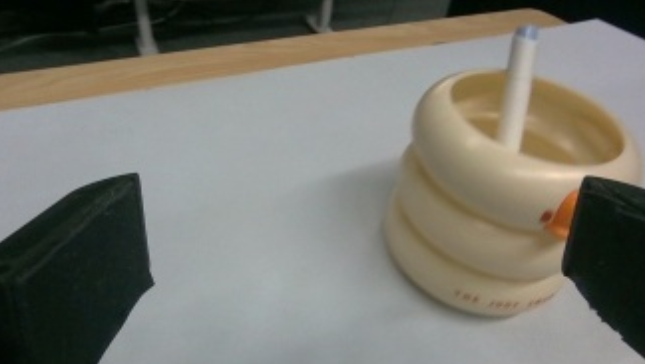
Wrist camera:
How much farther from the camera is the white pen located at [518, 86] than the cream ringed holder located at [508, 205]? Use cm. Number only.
4

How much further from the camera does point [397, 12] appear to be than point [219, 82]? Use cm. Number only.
186

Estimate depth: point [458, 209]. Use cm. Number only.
19

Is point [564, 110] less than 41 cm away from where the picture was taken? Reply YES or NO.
YES.

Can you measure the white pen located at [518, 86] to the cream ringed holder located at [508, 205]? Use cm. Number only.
7

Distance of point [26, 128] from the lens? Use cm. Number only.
30

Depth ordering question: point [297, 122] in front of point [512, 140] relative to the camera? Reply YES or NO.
NO.

